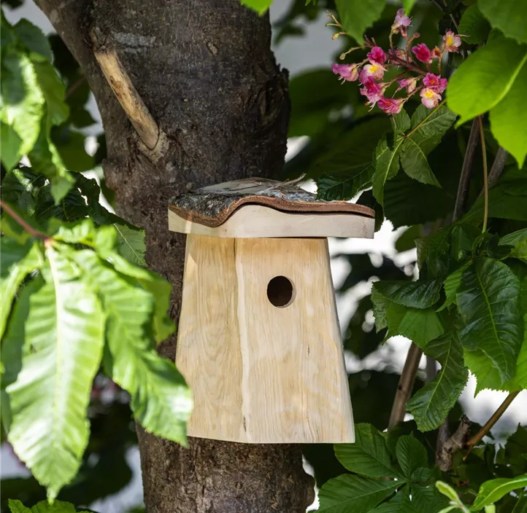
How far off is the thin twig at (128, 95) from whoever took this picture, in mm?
About 1238 mm from the camera.
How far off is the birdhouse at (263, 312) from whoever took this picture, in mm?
About 1249 mm from the camera.
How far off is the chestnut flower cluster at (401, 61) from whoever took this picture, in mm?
About 1199 mm from the camera.
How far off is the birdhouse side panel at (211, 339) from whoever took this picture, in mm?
About 1272 mm from the camera.
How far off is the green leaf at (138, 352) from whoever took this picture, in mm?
About 907 mm from the camera.
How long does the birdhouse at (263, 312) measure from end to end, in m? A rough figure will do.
Estimated 0.28 m.
